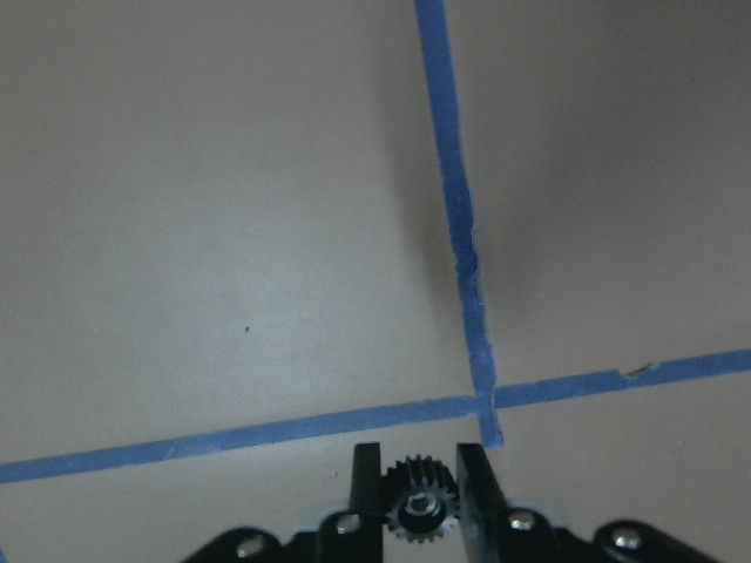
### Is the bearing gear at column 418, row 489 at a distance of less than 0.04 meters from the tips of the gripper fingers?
Yes

